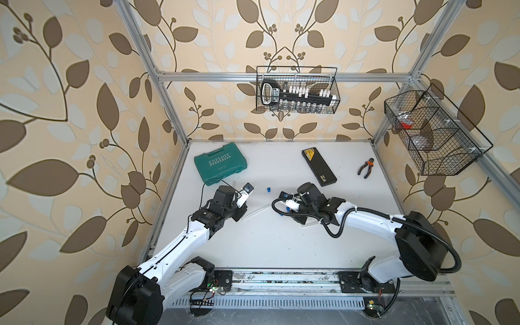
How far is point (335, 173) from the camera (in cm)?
107.1
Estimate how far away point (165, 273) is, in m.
0.436
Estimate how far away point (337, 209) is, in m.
0.606
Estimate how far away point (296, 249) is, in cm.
83.5
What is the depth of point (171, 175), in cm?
113.3
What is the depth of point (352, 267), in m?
0.792
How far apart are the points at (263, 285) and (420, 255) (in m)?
0.540
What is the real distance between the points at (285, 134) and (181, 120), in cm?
61.8
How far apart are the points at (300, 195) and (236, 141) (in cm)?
66.9
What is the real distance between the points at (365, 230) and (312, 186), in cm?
20.3
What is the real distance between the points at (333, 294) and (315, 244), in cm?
18.2
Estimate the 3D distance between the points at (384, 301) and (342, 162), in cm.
63.8
